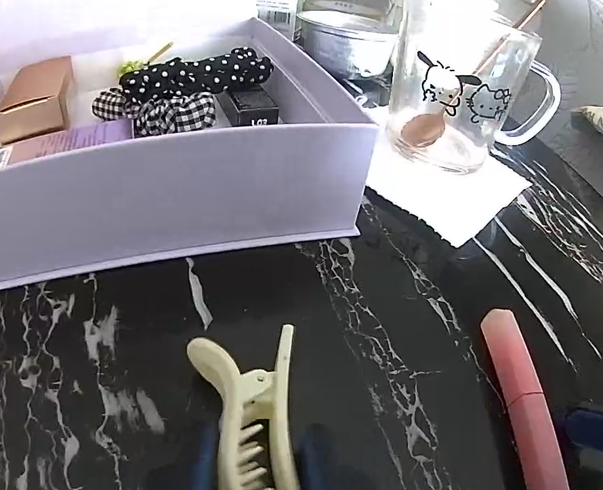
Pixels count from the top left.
**How far does the spot at <56, 32> lie from the point of view of this shot? Tell me briefly.**
About 0.262 m.

**Estimate the distance that separates the spot at <175, 159> and the spot at <480, 305>. Tell me briefly.**
Approximately 0.145 m.

**How far apart, point to point, are the spot at <138, 219> and the spot at <65, 391>? Tell me briefly.**
About 0.072 m.

**Given the spot at <138, 219> and the spot at <65, 391>, return the one farther from the camera. Tell me briefly.**
The spot at <138, 219> is the farther one.

**depth from camera for the spot at <243, 245>
Tell me briefly.**
Close to 0.183 m.

**The spot at <480, 305> nearer to the lens than the spot at <175, 159>?**
no

